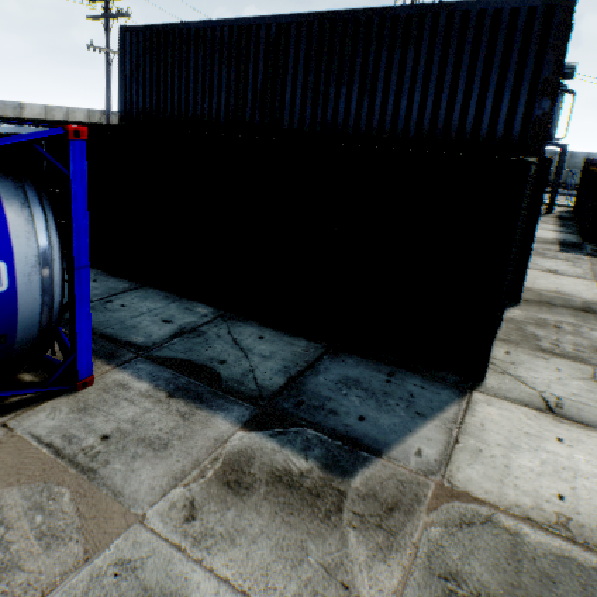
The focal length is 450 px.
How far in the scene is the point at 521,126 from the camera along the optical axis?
359 inches

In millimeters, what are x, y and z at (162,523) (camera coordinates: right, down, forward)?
(-1114, 1792, 3788)

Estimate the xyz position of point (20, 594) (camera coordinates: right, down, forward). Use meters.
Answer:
(-1.88, 1.97, 3.12)

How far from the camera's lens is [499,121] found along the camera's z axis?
364 inches

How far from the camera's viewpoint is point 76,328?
5.01 meters

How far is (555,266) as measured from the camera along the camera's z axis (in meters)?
13.4

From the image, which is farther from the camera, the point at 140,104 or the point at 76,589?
the point at 140,104

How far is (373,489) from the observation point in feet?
14.6

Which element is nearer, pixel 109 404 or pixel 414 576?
pixel 414 576

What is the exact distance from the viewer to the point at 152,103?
1326cm

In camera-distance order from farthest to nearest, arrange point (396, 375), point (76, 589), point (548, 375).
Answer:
point (548, 375) > point (396, 375) > point (76, 589)

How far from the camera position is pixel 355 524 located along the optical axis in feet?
13.2

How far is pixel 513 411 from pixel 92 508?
15.9ft

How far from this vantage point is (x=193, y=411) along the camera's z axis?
17.0 feet

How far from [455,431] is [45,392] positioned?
466 cm

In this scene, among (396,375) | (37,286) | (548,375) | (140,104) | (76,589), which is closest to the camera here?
(76,589)

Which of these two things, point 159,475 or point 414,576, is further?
point 159,475

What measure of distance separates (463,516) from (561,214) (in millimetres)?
24841

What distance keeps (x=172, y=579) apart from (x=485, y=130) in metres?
9.47

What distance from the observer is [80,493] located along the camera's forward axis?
3945 millimetres

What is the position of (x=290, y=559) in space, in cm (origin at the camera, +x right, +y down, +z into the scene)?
(-8, 195, 365)

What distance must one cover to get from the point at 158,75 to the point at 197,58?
161cm

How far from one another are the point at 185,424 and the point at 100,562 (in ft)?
5.46
